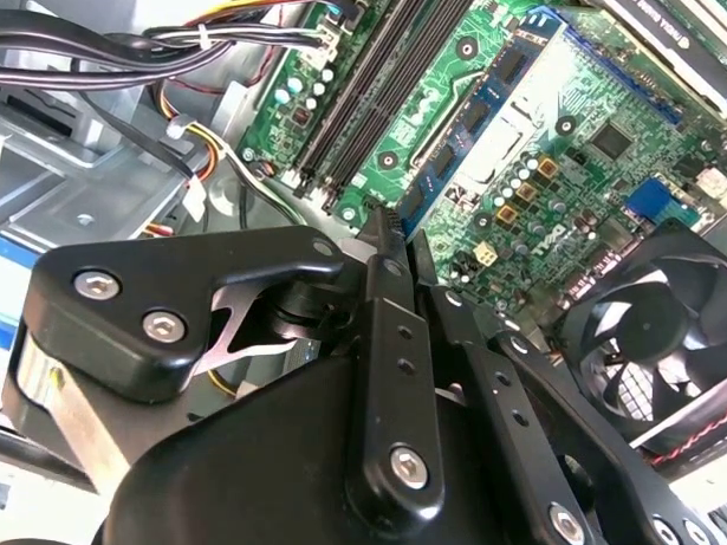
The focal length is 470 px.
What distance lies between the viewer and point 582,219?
304mm

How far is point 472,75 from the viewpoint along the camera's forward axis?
25.7 cm

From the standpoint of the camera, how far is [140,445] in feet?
0.219

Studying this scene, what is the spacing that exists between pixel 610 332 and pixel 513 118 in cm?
13.0

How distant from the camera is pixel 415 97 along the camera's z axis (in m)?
0.266

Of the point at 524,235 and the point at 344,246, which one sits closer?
the point at 344,246

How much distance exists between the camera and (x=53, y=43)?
0.164m

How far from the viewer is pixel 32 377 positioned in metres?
0.078

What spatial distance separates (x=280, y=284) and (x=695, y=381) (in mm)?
189

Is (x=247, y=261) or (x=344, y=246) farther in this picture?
(x=344, y=246)

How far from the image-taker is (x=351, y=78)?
0.252 meters

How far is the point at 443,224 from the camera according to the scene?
309 millimetres

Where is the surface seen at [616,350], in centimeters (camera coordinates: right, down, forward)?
(13.4, 4.1, 24.8)

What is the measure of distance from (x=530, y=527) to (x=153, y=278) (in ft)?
0.235

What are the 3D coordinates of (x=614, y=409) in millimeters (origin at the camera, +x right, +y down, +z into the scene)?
(122, 67, 228)

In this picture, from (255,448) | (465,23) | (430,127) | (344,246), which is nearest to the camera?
(255,448)

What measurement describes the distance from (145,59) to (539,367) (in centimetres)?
19.6

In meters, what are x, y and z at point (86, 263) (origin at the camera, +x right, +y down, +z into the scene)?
(-0.046, -0.002, 0.077)

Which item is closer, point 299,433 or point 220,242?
point 299,433

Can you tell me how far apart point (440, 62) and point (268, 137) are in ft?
0.351

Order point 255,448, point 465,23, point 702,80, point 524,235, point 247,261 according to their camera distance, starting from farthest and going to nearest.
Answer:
point 524,235
point 465,23
point 702,80
point 247,261
point 255,448

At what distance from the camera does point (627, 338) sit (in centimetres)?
23.8
